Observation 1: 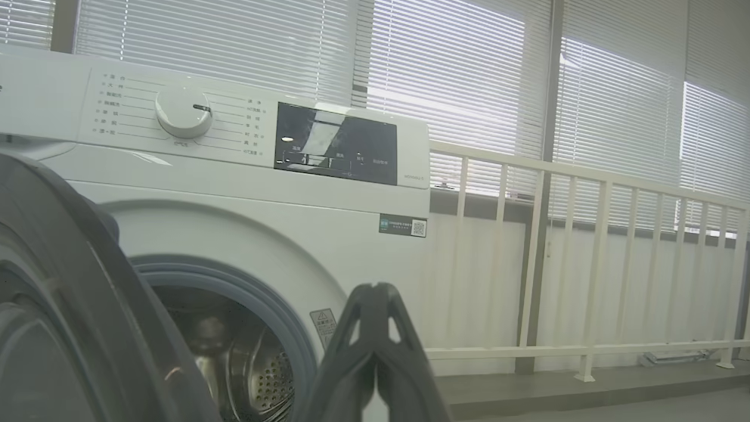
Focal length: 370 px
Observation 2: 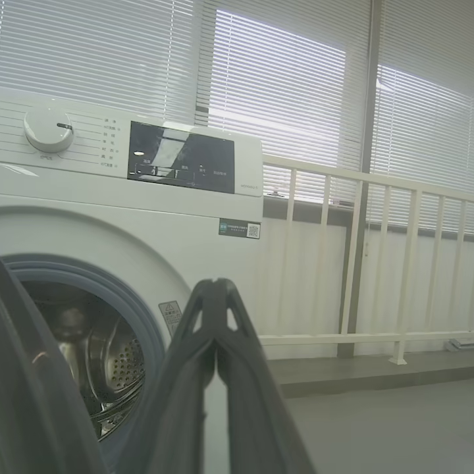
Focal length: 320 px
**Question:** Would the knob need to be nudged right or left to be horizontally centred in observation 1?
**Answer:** Right.

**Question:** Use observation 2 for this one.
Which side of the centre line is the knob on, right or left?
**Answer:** Left.

